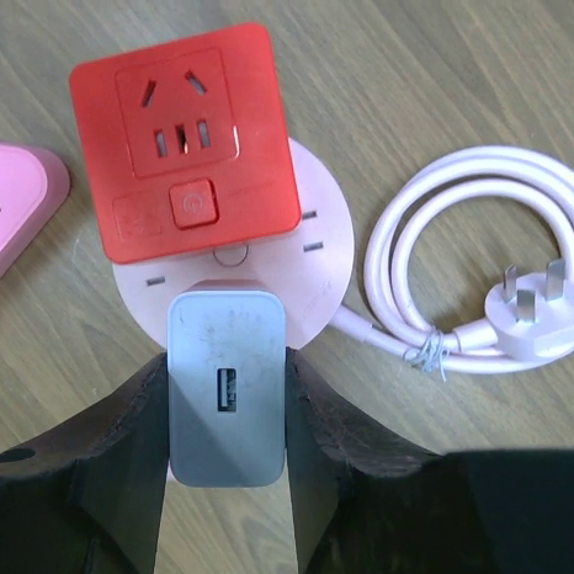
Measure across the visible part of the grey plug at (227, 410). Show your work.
True size ≈ 5.4 cm
Edges: (227, 287), (227, 485)
Size in pixels = 485 - 287 = 198 px
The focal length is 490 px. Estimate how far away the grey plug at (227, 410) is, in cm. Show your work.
Depth = focal length × true size / size in pixels = 490 × 5.4 / 198 = 13.4 cm
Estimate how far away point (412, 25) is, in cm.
20.9
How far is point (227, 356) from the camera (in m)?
0.129
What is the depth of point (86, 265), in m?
0.233
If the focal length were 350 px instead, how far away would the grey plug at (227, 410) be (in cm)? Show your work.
Depth = focal length × true size / size in pixels = 350 × 5.4 / 198 = 9.5 cm
